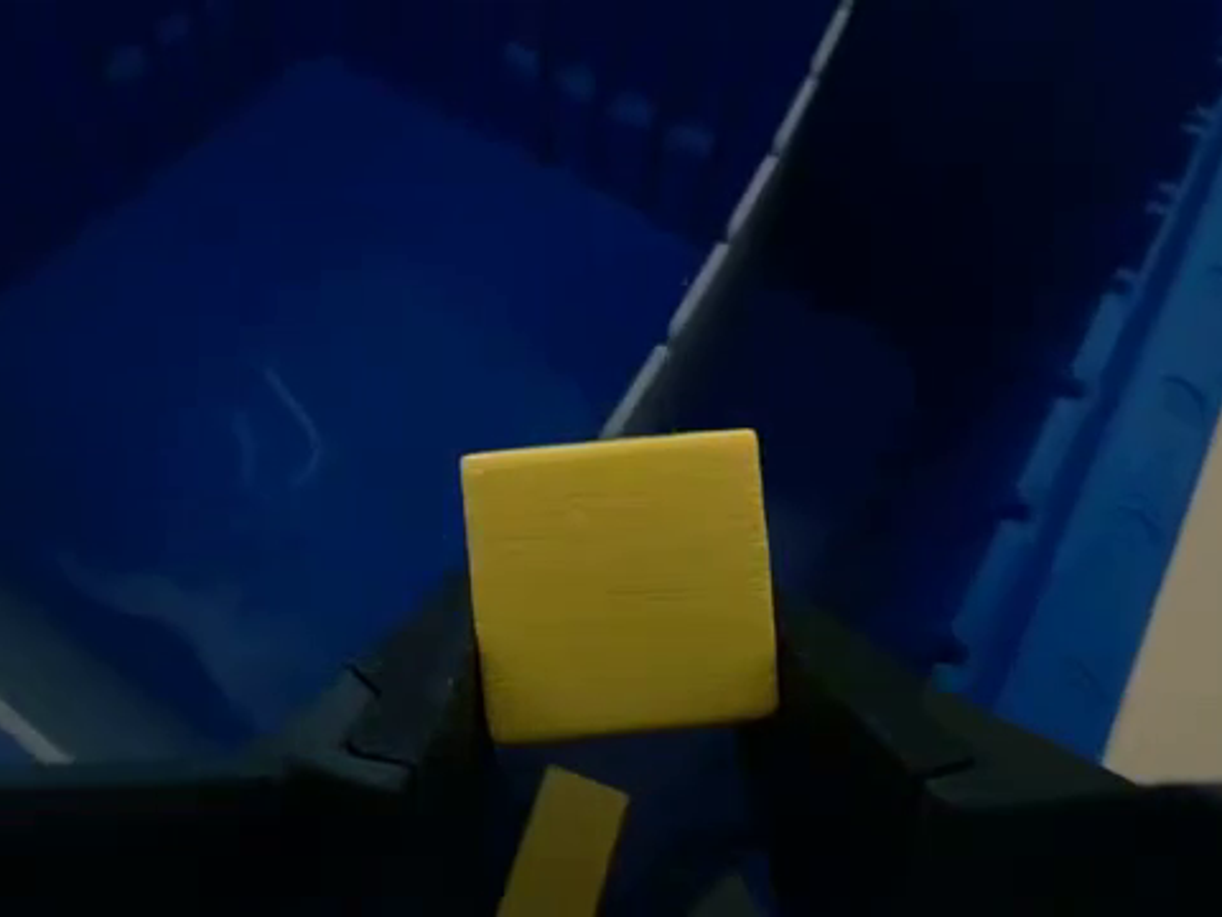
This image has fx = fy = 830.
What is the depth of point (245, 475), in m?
0.357
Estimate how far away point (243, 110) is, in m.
0.456
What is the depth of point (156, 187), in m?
0.428
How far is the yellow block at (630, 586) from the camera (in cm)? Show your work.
Physical span ≈ 3.1 cm
Endpoints: (473, 601), (769, 573)
Apparent span = √((769 - 473)² + (601 - 573)²) = 297 px
Depth = focal length · physical span / apparent span = 830 · 3.1 / 297 = 8.7 cm
